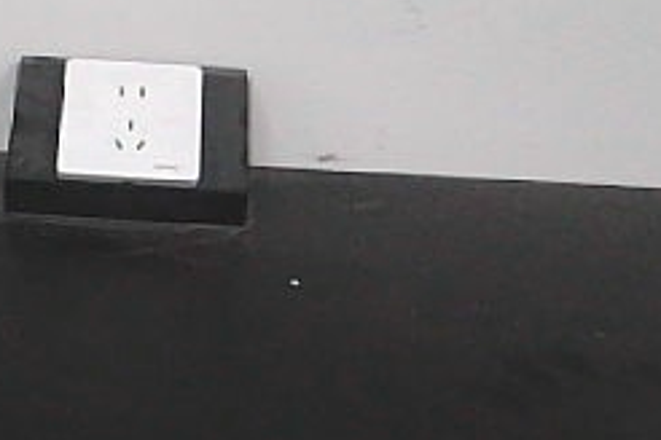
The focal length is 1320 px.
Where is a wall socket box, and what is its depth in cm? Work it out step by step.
Location: (116, 138)
Edge pixels: (11, 134), (244, 147)
Size in pixels = √((244 - 11)² + (147 - 134)²) = 233 px
Real size ≈ 14.3 cm
Distance from the camera = focal length · real size / size in pixels = 1320 · 14.3 / 233 = 81.0 cm
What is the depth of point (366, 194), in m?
0.847
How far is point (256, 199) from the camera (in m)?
0.833
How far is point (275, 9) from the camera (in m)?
0.827
